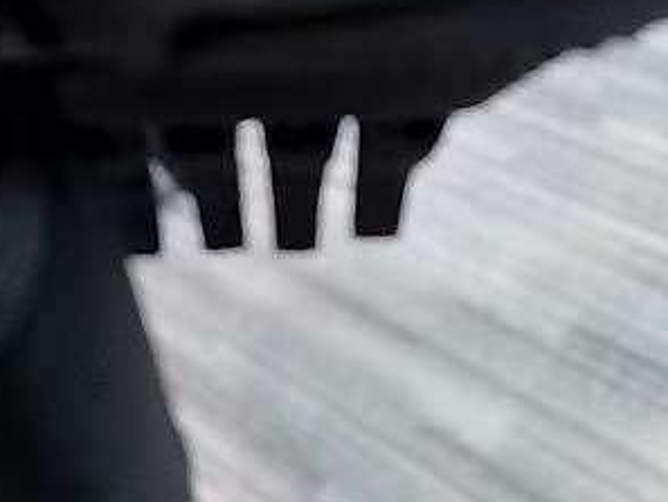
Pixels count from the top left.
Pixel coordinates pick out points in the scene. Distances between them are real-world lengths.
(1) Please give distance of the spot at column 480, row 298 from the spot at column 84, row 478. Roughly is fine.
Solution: 52 cm.
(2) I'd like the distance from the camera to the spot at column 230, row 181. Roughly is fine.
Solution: 11 cm.
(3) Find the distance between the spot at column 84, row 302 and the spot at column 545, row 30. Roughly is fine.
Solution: 6 cm.
